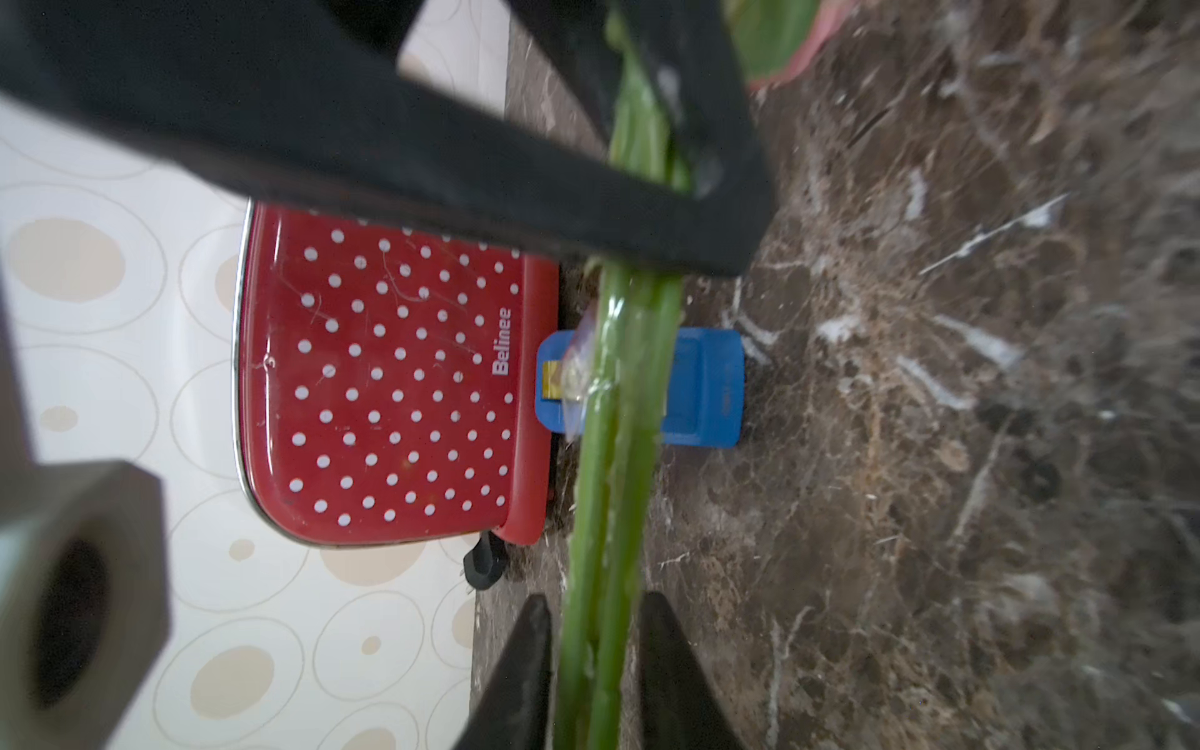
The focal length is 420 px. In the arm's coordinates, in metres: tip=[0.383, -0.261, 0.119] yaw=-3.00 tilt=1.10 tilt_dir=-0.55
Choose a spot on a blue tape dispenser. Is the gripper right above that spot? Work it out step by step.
Blue tape dispenser: pixel (705, 389)
Going straight down, the gripper lands at: (839, 542)
Offset right in the picture ≈ -0.039 m
Offset up in the picture ≈ 0.054 m
Picture right, in the arm's axes = (cos(yaw), sin(yaw)) = (cos(-3.00), sin(-3.00)) = (-0.990, -0.141)
Picture up, in the arm's axes = (-sin(yaw), cos(yaw)) = (0.141, -0.990)
Move = offset right × picture right + offset up × picture up = -0.039 × (-0.990, -0.141) + 0.054 × (0.141, -0.990) = (0.046, -0.048) m
New position = tip + move = (0.383, -0.261) + (0.046, -0.048) = (0.429, -0.309) m
Length of the move = √(0.046² + (-0.048)²) = 0.066 m
Lined up (within 0.02 m)? 0.066 ≥ 0.02, so no
